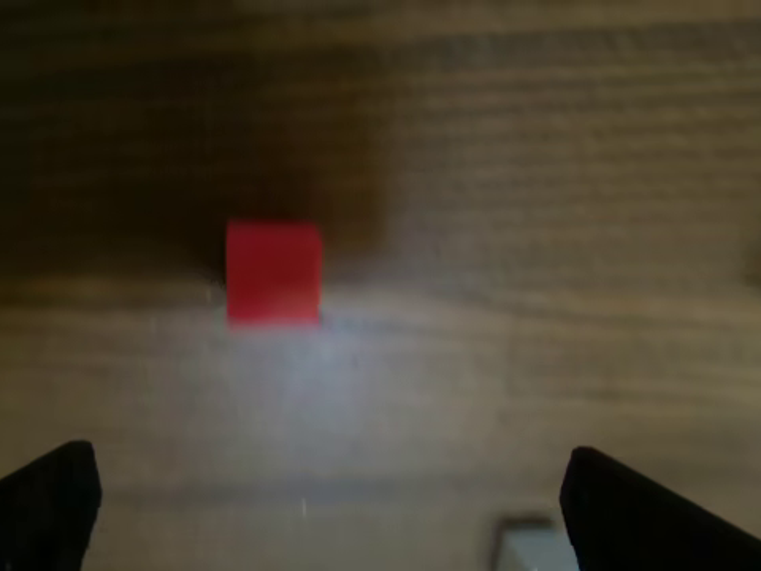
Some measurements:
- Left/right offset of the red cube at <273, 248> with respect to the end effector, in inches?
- Left 0.6in.
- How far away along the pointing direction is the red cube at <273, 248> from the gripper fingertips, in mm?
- About 60mm.
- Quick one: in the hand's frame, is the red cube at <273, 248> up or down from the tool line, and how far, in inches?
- Up 0.9in.
